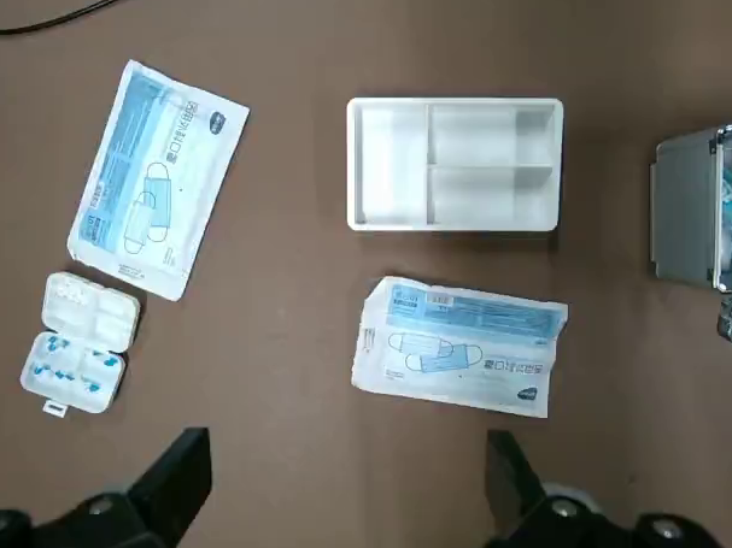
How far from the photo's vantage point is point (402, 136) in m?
0.545

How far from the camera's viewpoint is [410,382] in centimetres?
56.6

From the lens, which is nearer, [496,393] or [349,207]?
[349,207]

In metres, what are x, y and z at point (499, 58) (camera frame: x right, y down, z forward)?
(0.153, -0.247, 0.535)

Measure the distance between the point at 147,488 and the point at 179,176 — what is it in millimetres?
502

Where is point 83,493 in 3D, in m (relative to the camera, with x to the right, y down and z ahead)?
(-0.368, 0.287, 0.606)

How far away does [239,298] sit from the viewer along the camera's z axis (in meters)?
0.572

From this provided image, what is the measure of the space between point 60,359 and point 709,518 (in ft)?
2.779

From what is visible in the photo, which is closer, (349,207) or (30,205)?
(349,207)

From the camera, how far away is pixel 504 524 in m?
0.115

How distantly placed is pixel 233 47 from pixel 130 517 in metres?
0.555

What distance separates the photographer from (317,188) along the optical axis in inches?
21.90

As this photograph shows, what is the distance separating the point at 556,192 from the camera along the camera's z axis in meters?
0.521

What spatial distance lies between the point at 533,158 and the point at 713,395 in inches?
14.75

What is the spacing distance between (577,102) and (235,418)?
1.840 feet

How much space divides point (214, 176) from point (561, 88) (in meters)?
0.415

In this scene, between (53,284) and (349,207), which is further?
(53,284)

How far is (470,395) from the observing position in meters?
0.565

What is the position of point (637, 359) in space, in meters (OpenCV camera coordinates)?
(0.336, 0.106, 0.565)

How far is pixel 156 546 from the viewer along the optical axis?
78 millimetres

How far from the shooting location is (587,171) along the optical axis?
545mm
